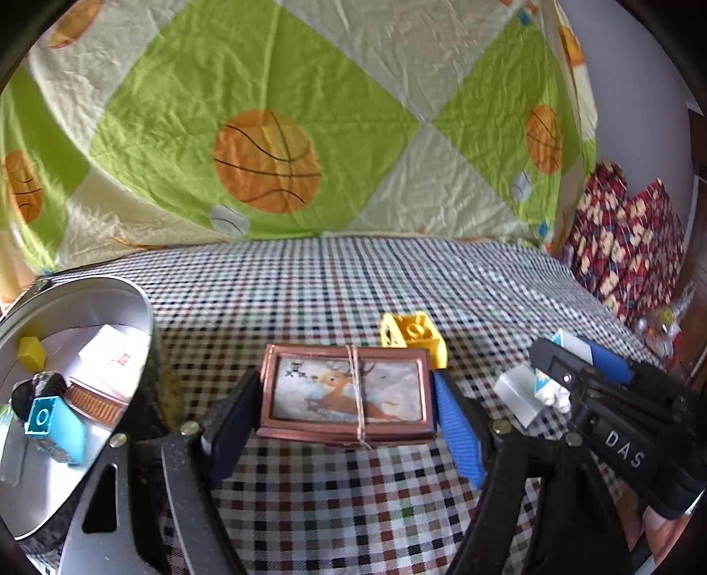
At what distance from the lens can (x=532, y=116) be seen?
35.0cm

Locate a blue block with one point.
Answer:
(55, 425)

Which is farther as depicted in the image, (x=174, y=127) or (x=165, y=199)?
(x=165, y=199)

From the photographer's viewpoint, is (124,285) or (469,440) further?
(124,285)

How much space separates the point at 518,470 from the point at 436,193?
44.8 cm

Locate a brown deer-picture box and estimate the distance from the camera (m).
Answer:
(347, 392), 0.103 m

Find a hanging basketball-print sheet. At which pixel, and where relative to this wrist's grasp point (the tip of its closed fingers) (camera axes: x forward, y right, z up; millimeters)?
(265, 159), offset (199, -111, 234)

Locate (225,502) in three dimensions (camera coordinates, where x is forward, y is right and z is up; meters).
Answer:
(0.111, -0.068, -0.114)

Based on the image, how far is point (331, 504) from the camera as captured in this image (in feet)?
0.396

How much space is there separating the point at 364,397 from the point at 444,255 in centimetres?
37.0

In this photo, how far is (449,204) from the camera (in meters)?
0.434

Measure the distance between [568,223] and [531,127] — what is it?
0.327 metres

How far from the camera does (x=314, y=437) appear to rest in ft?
0.303

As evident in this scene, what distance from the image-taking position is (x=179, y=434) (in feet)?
0.215

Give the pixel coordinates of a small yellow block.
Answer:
(31, 353)

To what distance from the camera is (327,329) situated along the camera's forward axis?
0.253 metres

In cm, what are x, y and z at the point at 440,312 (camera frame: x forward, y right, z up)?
(28.3, 10.4, -1.1)

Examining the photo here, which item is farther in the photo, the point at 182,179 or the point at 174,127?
the point at 182,179

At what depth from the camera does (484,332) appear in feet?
0.850

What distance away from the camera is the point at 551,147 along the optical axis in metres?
0.380

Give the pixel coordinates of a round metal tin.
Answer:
(75, 389)

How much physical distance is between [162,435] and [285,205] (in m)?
0.348
